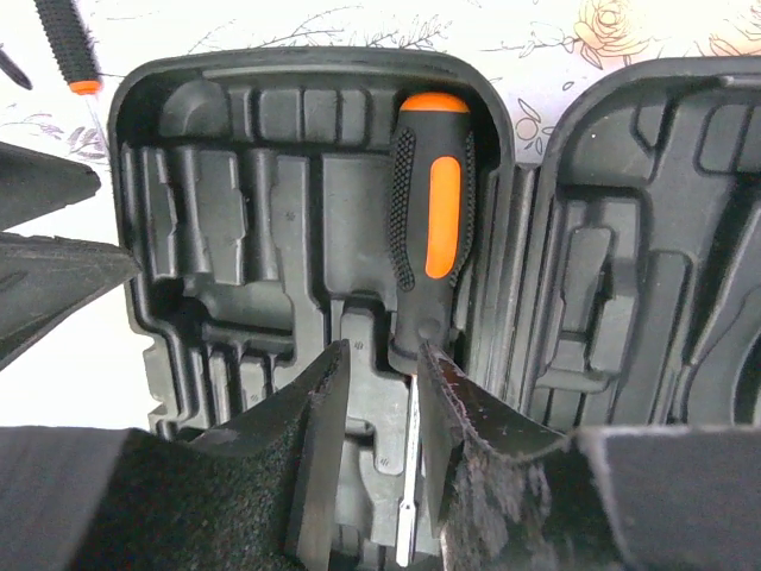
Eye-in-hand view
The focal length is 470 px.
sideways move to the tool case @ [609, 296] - 7.6 centimeters to the right
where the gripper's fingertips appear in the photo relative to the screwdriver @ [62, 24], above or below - below
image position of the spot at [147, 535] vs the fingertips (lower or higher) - lower
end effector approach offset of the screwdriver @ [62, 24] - 11.5 centimeters
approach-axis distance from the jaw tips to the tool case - 1.6 centimeters
